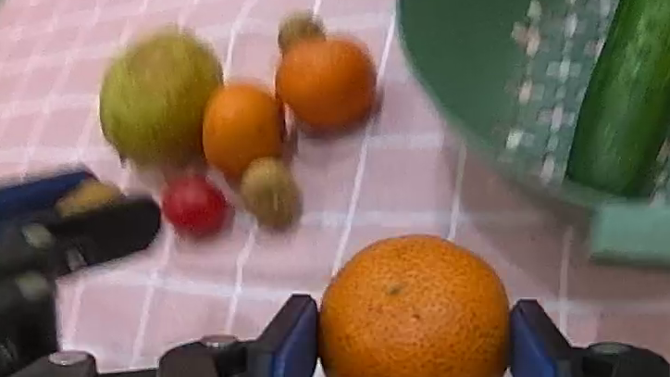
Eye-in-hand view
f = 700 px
Which would be the incorrect pick if the instruction was 'take the one on the left in this view', the large orange at <242, 131> or the cucumber? Return JSON.
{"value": "the cucumber"}
With columns numbered from the left edge, is the column shift that would bring the large green fruit at <160, 84> to the centre negative or positive? Return JSON.
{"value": "positive"}
Which side of the cucumber, left or right in the image, would need padding to protect it from a sideways knock against the large orange at <242, 131>? Return JSON.
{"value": "left"}
Which half of the photo could be discarded by mistake without losing the red tomato at <196, 206>, right or left? Return JSON.
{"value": "right"}
Which side of the large green fruit at <160, 84> would you tap to send it toward the middle of the picture, left or right? Return JSON.
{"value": "left"}
Which of the red tomato at <196, 206> or the large green fruit at <160, 84> would leave more free room in a box after being packed? Return JSON.
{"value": "the red tomato"}
